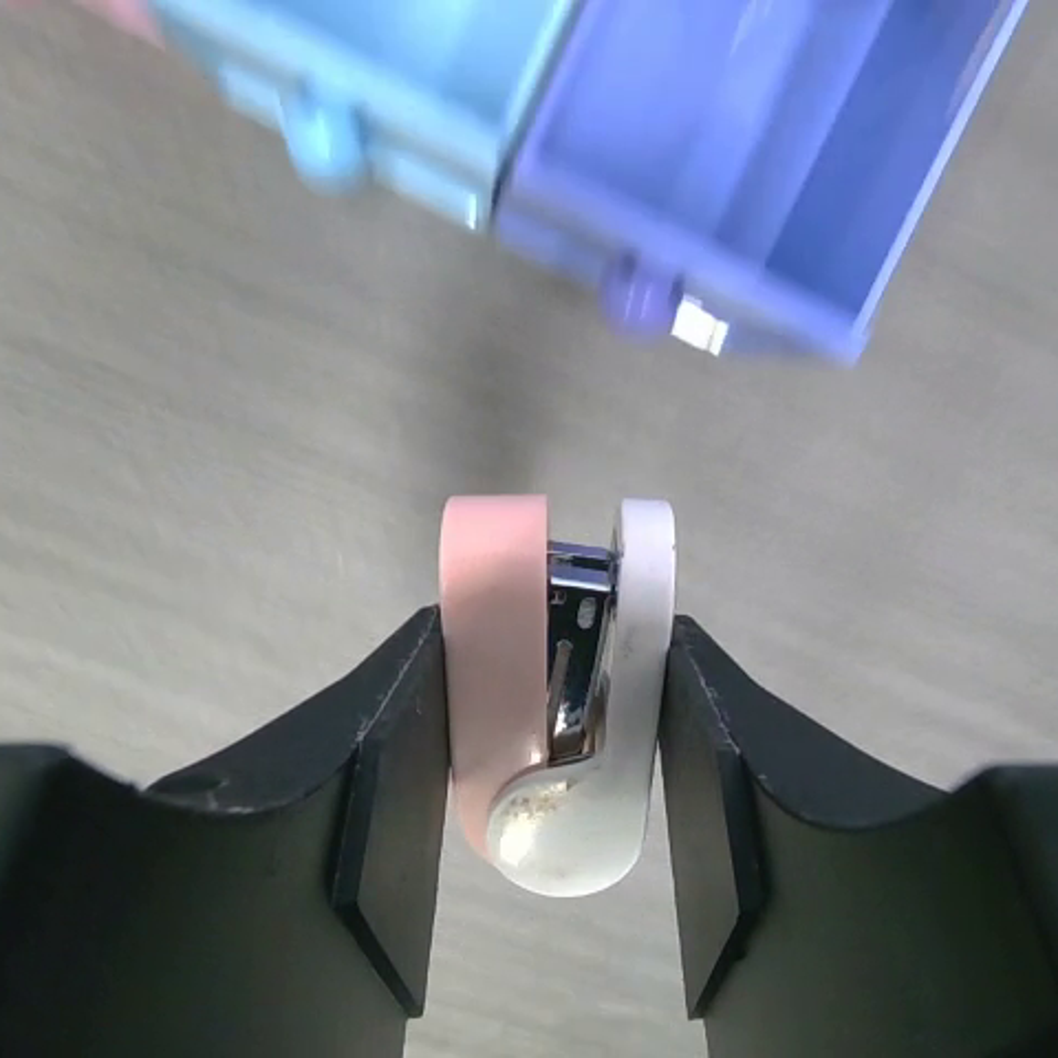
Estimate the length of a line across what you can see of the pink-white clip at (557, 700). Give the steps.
Real size ≈ 5.8 cm
Edge pixels: (557, 543), (557, 895)
Apparent size = 895 - 543 = 352 px
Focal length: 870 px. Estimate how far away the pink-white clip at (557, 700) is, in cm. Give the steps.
Depth = focal length × real size / apparent size = 870 × 5.8 / 352 = 14.3 cm
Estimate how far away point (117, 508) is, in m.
0.225
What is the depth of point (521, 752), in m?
0.136
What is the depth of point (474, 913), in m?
0.262
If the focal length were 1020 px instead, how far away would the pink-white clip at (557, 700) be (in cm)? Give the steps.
Depth = focal length × real size / apparent size = 1020 × 5.8 / 352 = 16.8 cm
